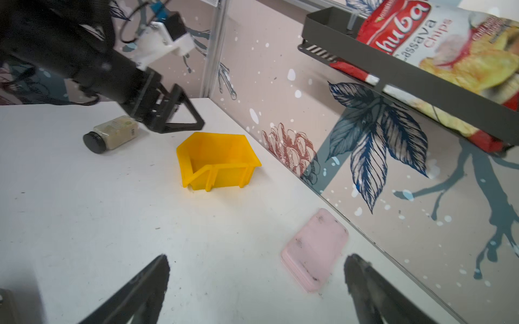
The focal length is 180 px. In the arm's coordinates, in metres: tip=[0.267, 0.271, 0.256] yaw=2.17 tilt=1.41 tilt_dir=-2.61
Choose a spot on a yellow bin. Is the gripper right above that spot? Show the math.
Yellow bin: at (220, 149)
Spot straight below the gripper: below the image
Offset right in the image ≈ -0.021 m
Offset up in the image ≈ 0.380 m
Image right, in the arm's axes = (cos(yaw), sin(yaw)) = (cos(2.17), sin(2.17)) = (-0.564, 0.826)
Image up, in the arm's axes = (-sin(yaw), cos(yaw)) = (-0.826, -0.564)
Move = offset right * image right + offset up * image up = -0.021 * (-0.564, 0.826) + 0.380 * (-0.826, -0.564) = (-0.302, -0.232) m
Goal = tip + move = (0.267, 0.271) + (-0.302, -0.232) = (-0.035, 0.039) m
Distance to move = sqrt((-0.302)^2 + (-0.232)^2) = 0.381 m
Lined up (within 0.02 m)? 0.381 >= 0.02, so no
